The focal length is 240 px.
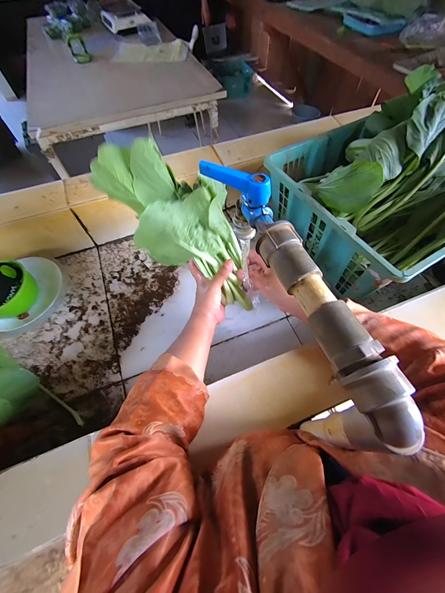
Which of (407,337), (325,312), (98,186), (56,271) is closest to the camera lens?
(325,312)

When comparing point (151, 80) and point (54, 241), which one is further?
point (151, 80)

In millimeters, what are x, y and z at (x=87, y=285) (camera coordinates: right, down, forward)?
(-352, -29, 623)

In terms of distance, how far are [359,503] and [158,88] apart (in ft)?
6.13

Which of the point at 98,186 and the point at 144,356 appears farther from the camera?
the point at 144,356

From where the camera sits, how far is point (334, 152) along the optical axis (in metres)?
0.60

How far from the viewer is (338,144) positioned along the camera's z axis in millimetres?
587

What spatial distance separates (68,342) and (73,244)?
0.888ft

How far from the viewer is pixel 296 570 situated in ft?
0.42

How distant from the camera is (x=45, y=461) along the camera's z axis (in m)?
0.32

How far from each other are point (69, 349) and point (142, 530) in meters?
0.48

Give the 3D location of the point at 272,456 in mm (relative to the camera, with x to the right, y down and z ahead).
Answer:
(49, 156, 233)

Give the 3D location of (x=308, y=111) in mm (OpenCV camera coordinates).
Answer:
(785, -1681, 2171)

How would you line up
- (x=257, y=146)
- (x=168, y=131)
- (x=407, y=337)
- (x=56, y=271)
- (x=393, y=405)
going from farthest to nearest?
(x=168, y=131) > (x=257, y=146) > (x=56, y=271) > (x=407, y=337) > (x=393, y=405)

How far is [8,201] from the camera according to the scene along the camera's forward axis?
566 millimetres

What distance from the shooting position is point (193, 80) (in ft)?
4.55

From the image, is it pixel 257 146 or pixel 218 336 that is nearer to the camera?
pixel 218 336

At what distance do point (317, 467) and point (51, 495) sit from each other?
13.33 inches

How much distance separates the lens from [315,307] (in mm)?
183

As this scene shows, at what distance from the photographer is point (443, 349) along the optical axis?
0.931 ft

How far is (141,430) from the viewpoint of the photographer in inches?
9.89

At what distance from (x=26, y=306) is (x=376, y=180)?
79.5 cm

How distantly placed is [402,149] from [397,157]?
0.75 inches
